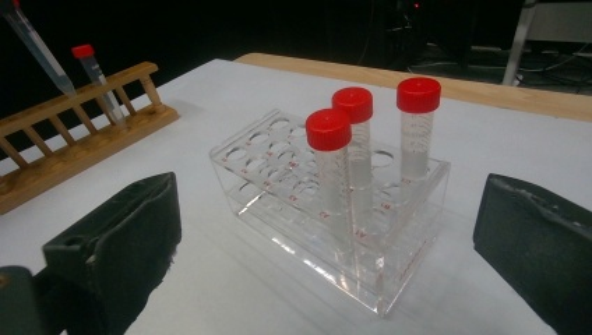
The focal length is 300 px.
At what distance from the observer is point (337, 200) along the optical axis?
16.7 centimetres

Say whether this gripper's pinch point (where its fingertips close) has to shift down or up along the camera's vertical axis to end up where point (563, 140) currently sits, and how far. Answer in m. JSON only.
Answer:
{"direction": "up", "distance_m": 0.032}

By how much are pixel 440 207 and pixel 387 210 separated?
0.201 feet

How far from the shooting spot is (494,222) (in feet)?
0.26

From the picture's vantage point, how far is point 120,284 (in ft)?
0.21

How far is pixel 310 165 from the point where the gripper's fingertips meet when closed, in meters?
0.10

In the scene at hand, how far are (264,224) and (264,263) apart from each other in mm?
40

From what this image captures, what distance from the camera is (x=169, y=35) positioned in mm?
1171

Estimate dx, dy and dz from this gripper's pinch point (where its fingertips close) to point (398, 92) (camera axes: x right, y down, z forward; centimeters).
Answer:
(4.3, -4.4, 4.0)

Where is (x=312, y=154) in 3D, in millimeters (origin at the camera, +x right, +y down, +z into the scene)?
(12, -9, 219)

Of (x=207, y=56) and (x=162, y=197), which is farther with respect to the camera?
(x=207, y=56)

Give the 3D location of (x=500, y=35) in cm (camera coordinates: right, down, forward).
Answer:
(122.9, -78.9, 180.5)

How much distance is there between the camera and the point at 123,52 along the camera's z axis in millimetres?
1049

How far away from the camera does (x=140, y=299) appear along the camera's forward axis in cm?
6.9

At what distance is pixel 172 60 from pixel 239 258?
1.17 m

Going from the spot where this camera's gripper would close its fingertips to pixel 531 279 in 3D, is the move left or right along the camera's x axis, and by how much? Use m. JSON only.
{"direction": "right", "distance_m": 0.047}

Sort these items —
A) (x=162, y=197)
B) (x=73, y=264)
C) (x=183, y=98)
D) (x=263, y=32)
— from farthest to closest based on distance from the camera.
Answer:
(x=263, y=32) > (x=183, y=98) > (x=162, y=197) > (x=73, y=264)

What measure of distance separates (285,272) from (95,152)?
32.3 cm

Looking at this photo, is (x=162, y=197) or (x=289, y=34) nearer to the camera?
(x=162, y=197)

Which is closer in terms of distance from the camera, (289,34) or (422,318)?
(422,318)

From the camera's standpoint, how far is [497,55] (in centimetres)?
183.2

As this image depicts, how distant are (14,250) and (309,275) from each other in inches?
11.64

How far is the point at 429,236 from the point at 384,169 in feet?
0.21

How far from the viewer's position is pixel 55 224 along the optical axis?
1.041 ft

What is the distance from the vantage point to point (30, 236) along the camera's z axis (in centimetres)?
30.8

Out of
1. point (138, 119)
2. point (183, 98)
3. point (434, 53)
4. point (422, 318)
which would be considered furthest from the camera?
point (434, 53)

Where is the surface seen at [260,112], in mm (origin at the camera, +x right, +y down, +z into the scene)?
(-50, -78, 434)
